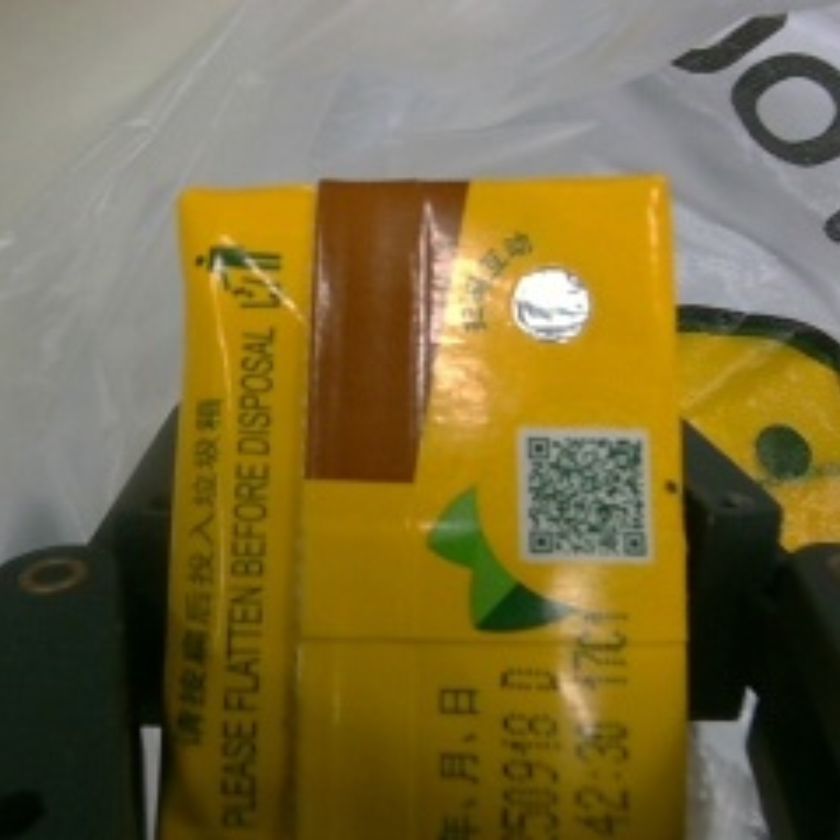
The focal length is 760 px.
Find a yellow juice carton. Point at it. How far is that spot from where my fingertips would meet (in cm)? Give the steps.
Where the fingertips would meet: pixel (429, 463), depth: about 11.2 cm
Yellow juice carton: pixel (425, 656), depth: about 6.9 cm
Forward = object depth - fingertip depth = 6.9 - 11.2 = -4.3 cm
Right of the fingertips: about -0.4 cm
Down from the fingertips: about 1.5 cm
Straight-line distance = sqrt(forward^2 + right^2 + down^2) = sqrt((-4.3)^2 + (-0.4)^2 + 1.5^2) = 4.6 cm
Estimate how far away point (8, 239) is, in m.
0.163
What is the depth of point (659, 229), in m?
0.074
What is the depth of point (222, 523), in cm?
7.3
